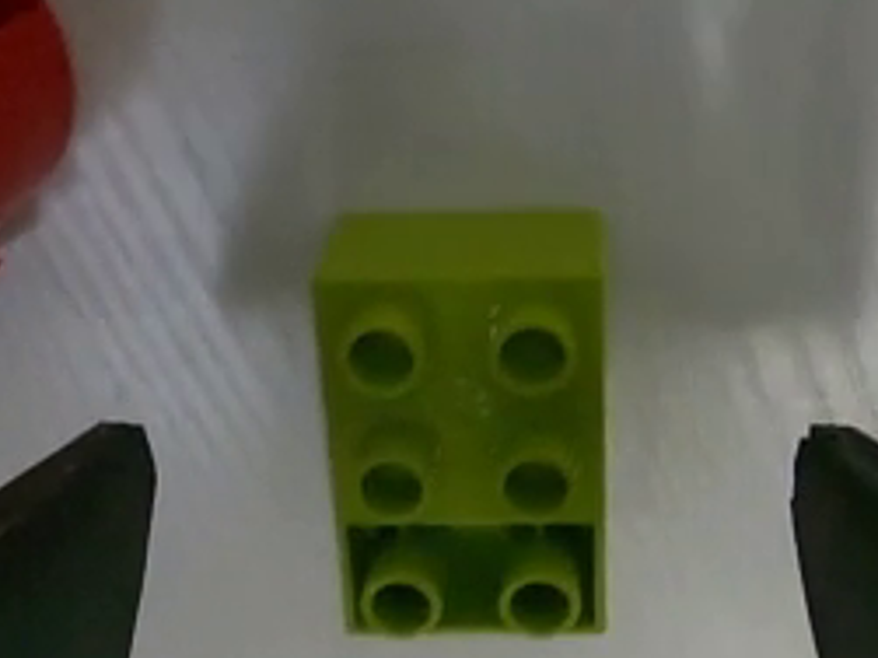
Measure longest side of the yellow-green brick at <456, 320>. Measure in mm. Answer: 49
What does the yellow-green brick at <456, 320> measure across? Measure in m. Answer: 0.03
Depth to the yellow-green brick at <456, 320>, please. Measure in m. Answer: 0.15
